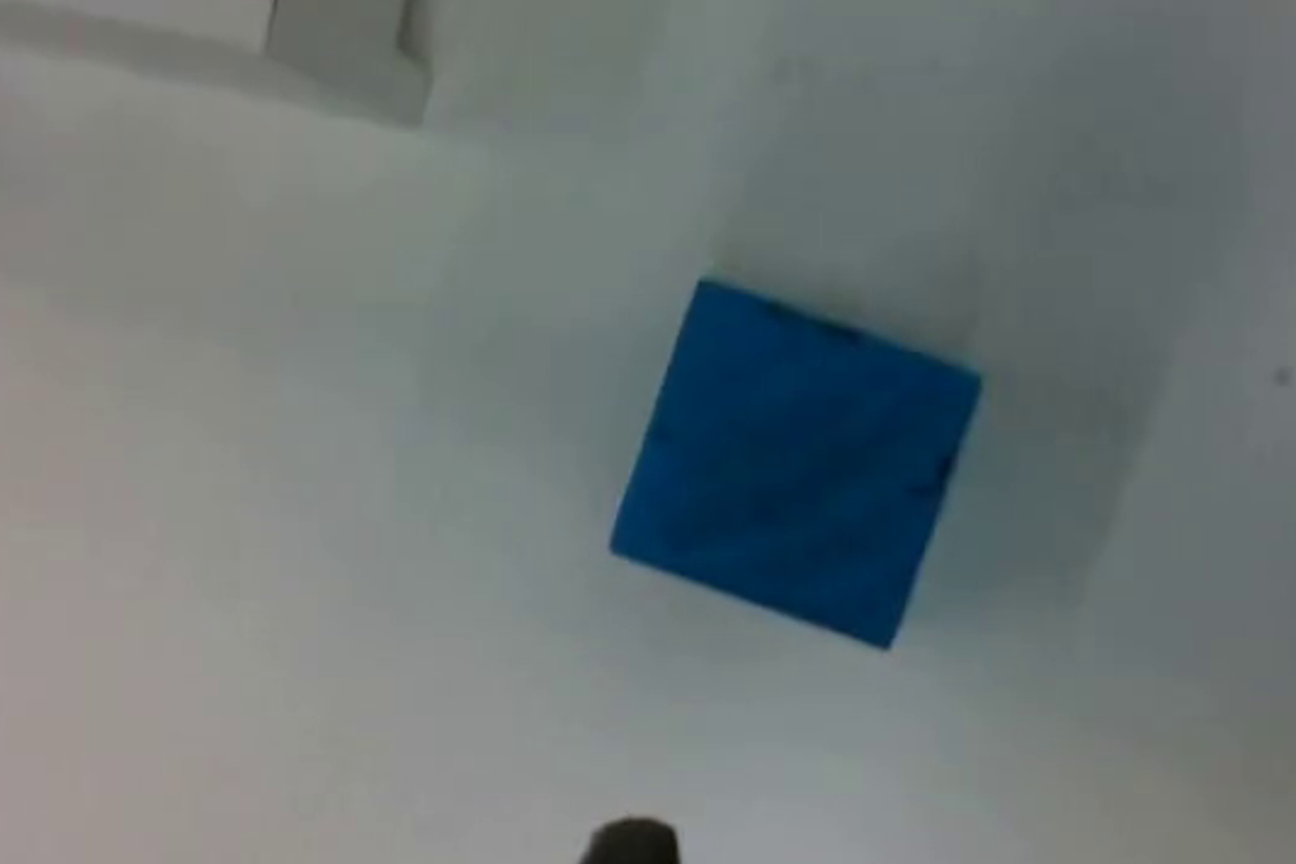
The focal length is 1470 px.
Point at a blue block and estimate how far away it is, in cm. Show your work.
Position in the image: (802, 445)
Endpoints: (654, 414), (938, 514)
Apparent size = √((938 - 654)² + (514 - 414)²) = 301 px
True size ≈ 4.8 cm
Distance from the camera = focal length · true size / apparent size = 1470 · 4.8 / 301 = 23.4 cm
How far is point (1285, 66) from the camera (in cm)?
28.5
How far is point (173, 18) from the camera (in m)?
0.22
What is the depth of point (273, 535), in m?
0.29
